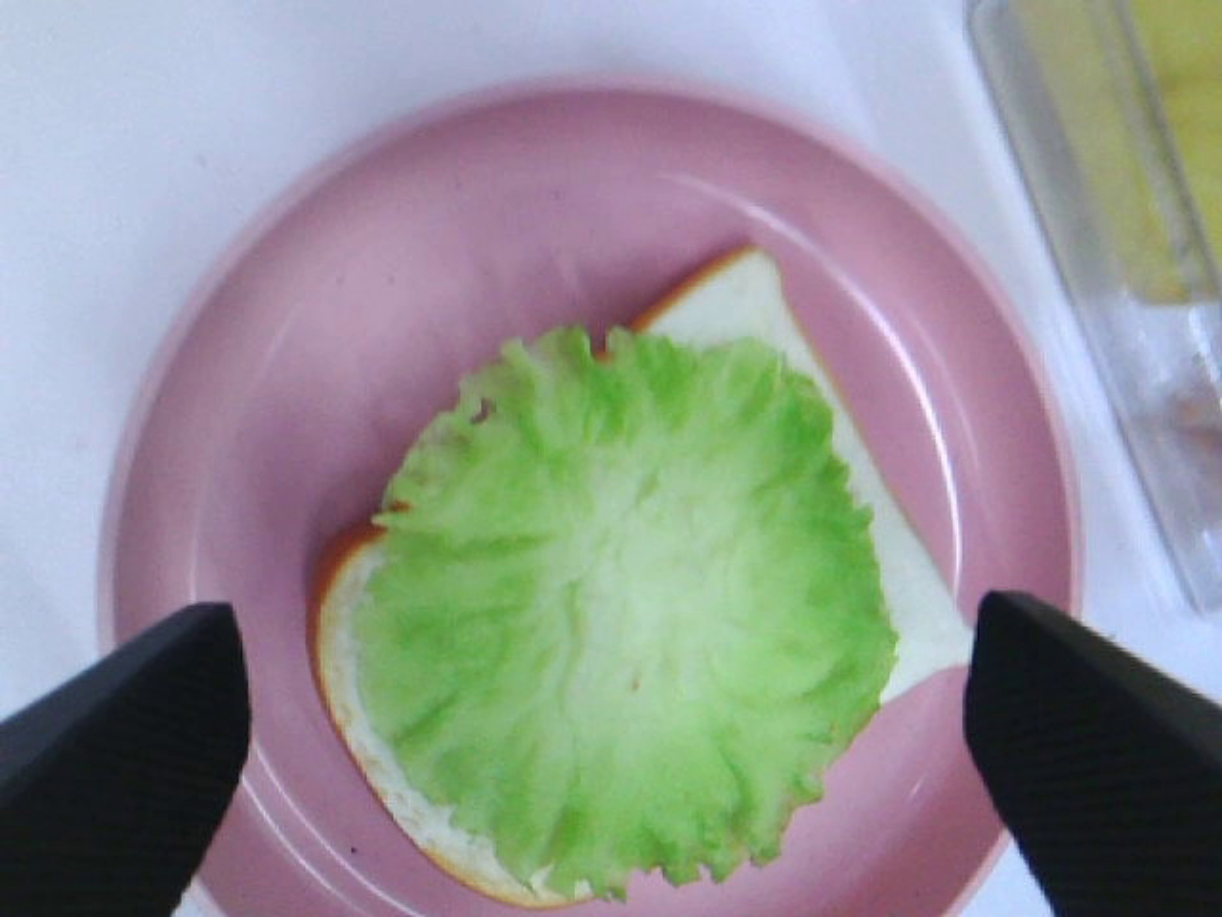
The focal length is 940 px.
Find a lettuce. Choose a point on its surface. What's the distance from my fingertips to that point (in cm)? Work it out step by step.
Where the fingertips would meet: at (606, 664), depth ≈ 12.1 cm
Lettuce: at (625, 639), depth ≈ 20.2 cm
Forward = object depth - fingertip depth = 20.2 - 12.1 = 8.1 cm
Right of the fingertips ≈ 0.4 cm
Down from the fingertips ≈ 1.6 cm
Total distance = √(forward² + right² + down²) = √(8.1² + 0.4² + 1.6²) = 8.3 cm
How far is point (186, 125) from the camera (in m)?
0.204
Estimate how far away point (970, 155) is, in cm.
24.2
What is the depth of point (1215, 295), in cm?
20.1
